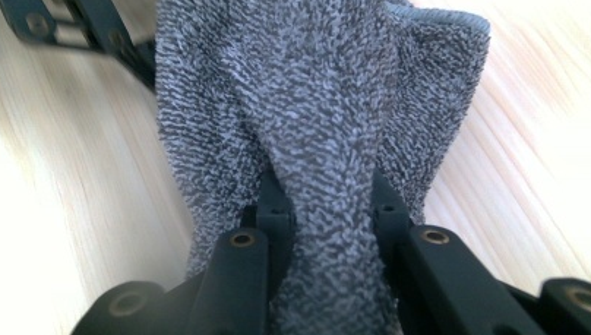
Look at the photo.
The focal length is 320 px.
[INFO] the spot at pixel (338,116) camera distance: 8 cm
[INFO] nearest to cam (the spot at pixel (457,103)|the spot at pixel (303,66)): the spot at pixel (303,66)
[INFO] the spot at pixel (527,81) distance to camera: 18 cm
[INFO] camera depth of the spot at pixel (451,208): 16 cm
[INFO] the spot at pixel (395,187) depth: 10 cm
[INFO] sensor-to-spot at pixel (218,60) distance: 9 cm
[INFO] 3D dist the spot at pixel (527,81) to the spot at pixel (451,208): 9 cm
